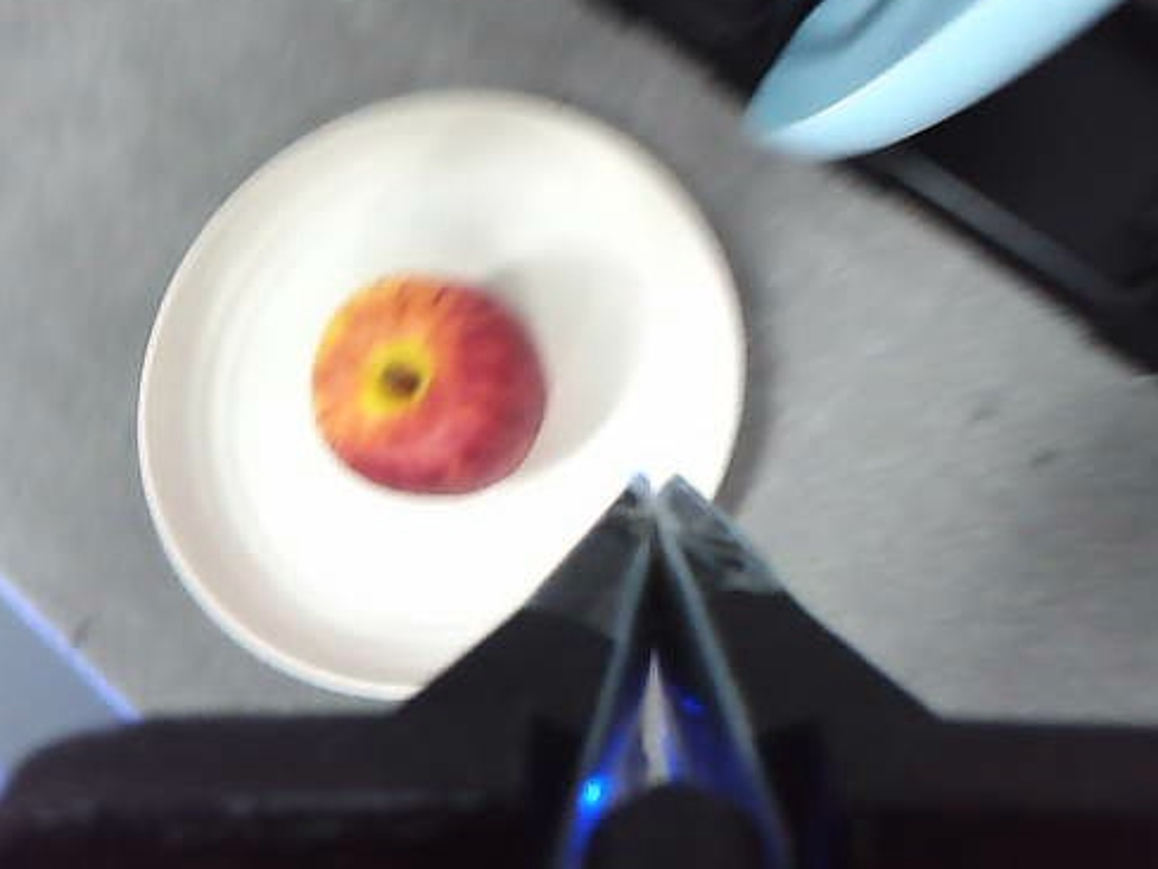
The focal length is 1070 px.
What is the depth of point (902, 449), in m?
0.363
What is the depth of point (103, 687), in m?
0.356
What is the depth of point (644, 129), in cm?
40.5
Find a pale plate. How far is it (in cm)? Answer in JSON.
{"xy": [361, 585], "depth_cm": 35.7}
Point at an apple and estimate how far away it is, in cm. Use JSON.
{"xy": [430, 395], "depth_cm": 31.0}
